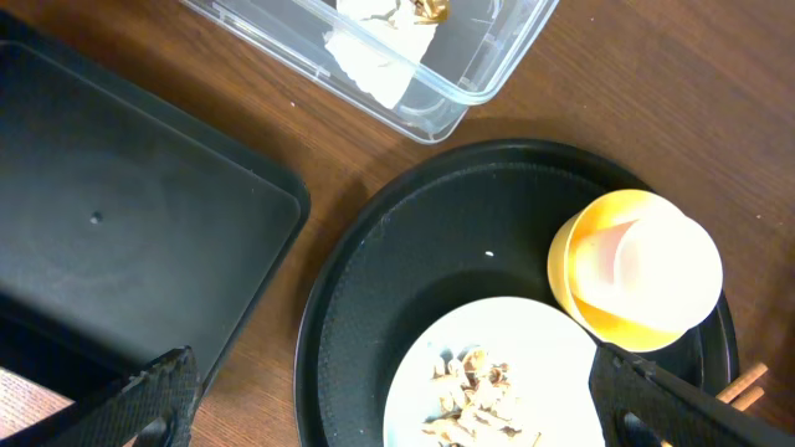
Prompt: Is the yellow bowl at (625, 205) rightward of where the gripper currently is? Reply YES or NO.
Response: YES

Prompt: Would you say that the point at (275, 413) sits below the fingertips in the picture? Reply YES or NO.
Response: YES.

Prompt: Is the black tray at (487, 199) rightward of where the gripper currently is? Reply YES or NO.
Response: YES

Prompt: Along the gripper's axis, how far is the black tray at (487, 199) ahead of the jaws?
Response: Roughly 9.4 inches ahead of the tips.

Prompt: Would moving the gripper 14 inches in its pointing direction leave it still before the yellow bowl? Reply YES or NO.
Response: NO

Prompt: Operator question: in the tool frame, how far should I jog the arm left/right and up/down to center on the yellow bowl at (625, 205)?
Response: It's 6.7 inches to the right and 1.9 inches down in the gripper's frame.

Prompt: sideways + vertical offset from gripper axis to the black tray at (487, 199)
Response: To center the black tray at (487, 199) on the tool axis, the gripper moves 2.9 inches to the right and 2.2 inches down.

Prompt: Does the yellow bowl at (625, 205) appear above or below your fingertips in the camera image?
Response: In the camera image, the yellow bowl at (625, 205) is above the fingertips.

